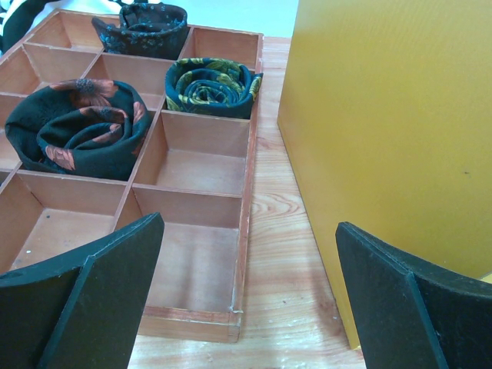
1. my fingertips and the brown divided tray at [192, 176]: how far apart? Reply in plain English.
The distance from the fingertips to the brown divided tray at [192, 176] is 148 mm.
